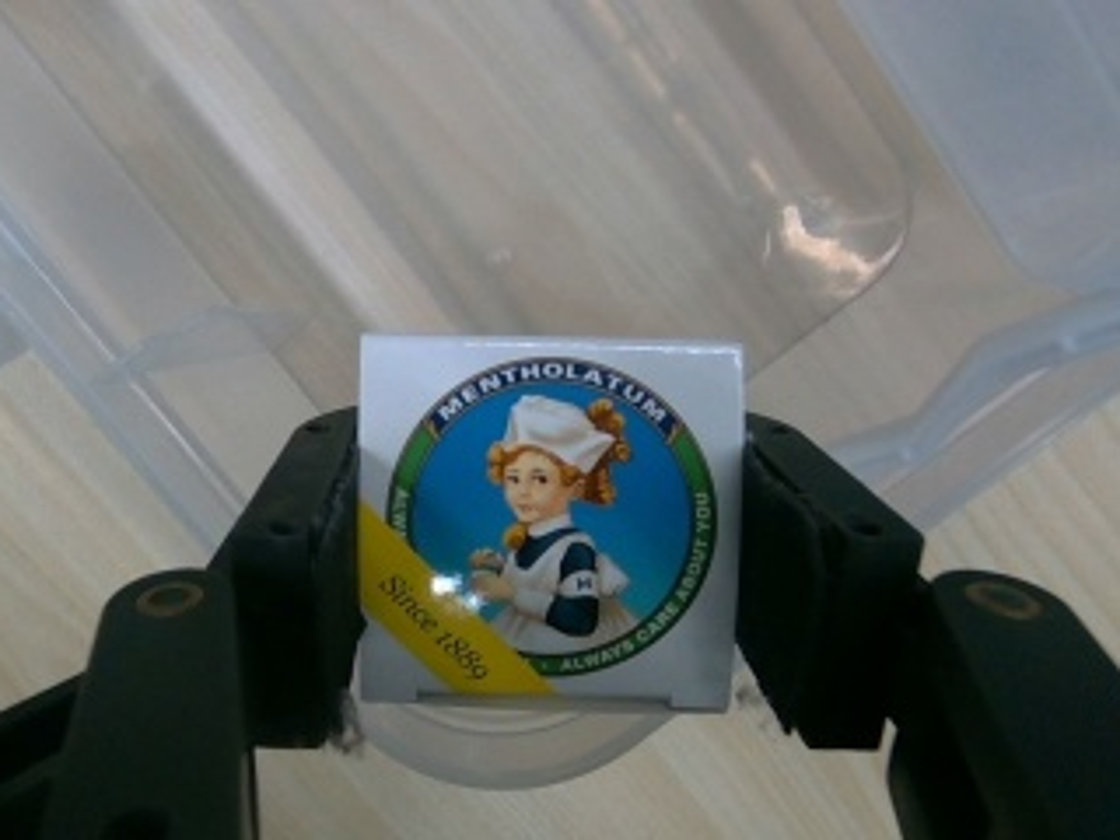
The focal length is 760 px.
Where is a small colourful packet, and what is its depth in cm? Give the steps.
Pixel: (551, 467)
Edges: (546, 706), (554, 342)
Span in pixels = sqrt((554 - 546)**2 + (706 - 342)**2) = 364 px
Actual span ~ 4.2 cm
Distance from the camera = focal length * actual span / span in pixels = 760 * 4.2 / 364 = 8.8 cm
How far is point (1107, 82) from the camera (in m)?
0.216
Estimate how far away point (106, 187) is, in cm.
21.1
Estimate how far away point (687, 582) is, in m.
0.088
